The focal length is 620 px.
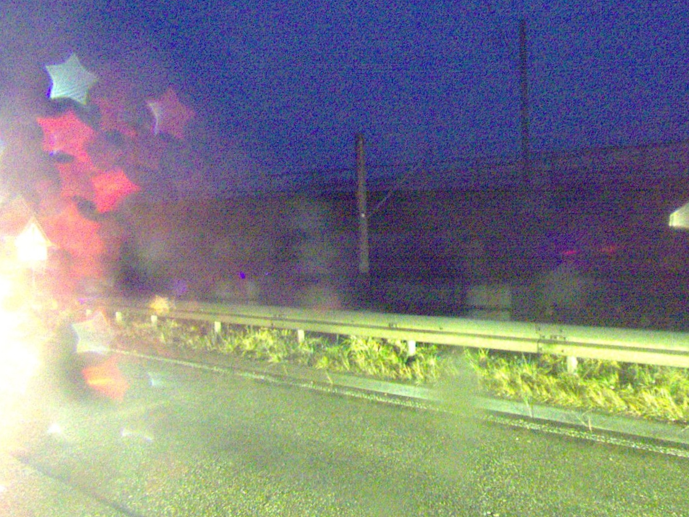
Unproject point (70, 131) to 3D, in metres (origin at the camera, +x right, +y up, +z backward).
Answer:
(-7.29, 3.28, -16.46)

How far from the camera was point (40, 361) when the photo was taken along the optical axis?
8628 mm

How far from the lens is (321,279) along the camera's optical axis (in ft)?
119

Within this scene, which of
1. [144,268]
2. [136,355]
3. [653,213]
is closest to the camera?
[136,355]

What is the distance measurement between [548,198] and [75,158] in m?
13.0

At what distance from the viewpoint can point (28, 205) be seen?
4037 centimetres

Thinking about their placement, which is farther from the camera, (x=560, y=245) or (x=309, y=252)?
(x=309, y=252)

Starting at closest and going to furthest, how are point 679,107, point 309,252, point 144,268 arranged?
point 679,107
point 309,252
point 144,268

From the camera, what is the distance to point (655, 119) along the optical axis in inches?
876

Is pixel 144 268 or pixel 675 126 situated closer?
pixel 675 126

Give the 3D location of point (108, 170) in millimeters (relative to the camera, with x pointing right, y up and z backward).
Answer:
(-6337, 2309, -16636)

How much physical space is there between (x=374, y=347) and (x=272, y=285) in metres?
31.6

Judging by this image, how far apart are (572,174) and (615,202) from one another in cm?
919

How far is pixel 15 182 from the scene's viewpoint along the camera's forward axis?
15.8 m

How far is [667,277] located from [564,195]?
8265 millimetres

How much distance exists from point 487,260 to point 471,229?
1.30 metres

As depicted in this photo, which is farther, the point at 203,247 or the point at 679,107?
the point at 203,247

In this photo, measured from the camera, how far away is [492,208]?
18586mm

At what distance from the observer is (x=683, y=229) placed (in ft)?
55.1

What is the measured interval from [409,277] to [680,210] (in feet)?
55.8

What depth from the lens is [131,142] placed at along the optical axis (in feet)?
144

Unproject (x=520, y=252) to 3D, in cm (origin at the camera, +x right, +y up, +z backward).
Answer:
(766, 27, -2666)

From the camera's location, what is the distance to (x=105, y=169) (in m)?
16.7
